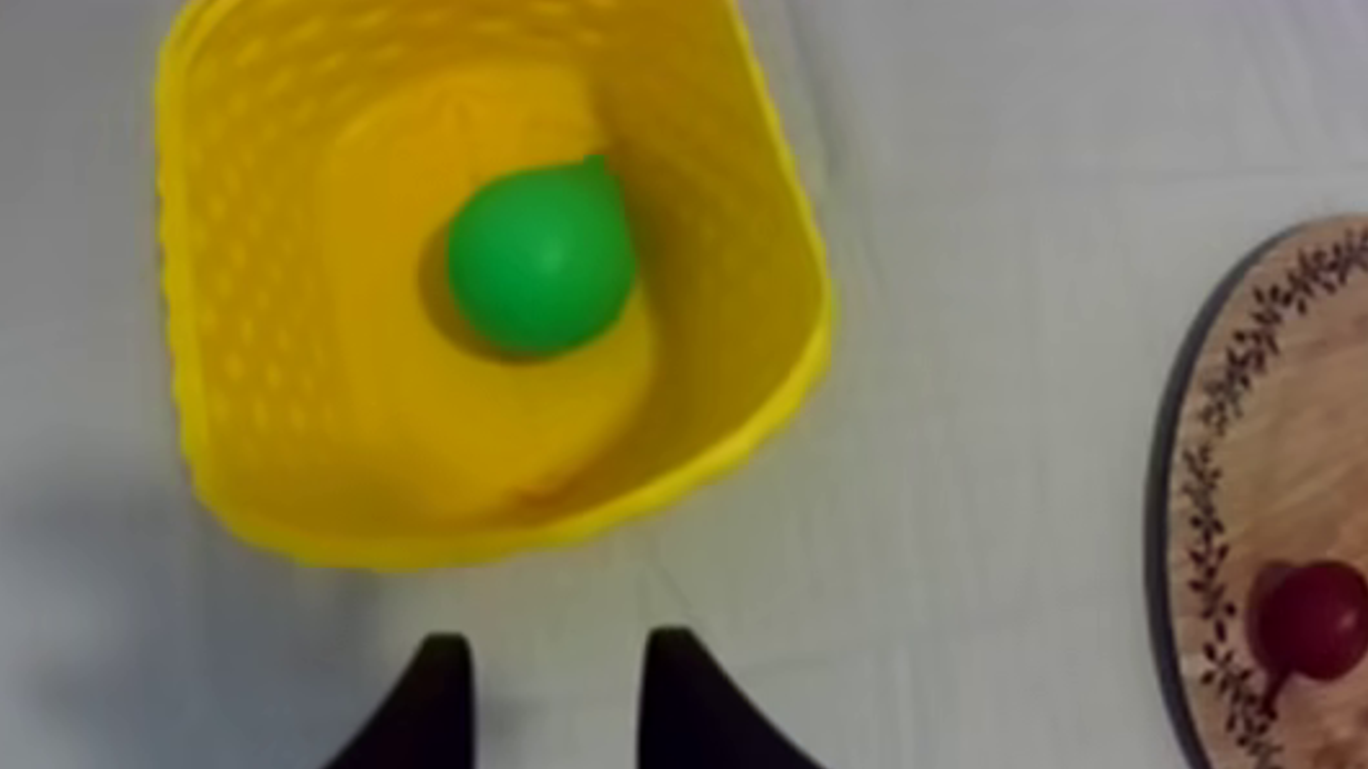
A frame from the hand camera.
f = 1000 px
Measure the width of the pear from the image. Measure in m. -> 0.067 meters or so.
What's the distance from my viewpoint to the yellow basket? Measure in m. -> About 0.302 meters.
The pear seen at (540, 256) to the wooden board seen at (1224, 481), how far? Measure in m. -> Best guess: 0.296 meters.
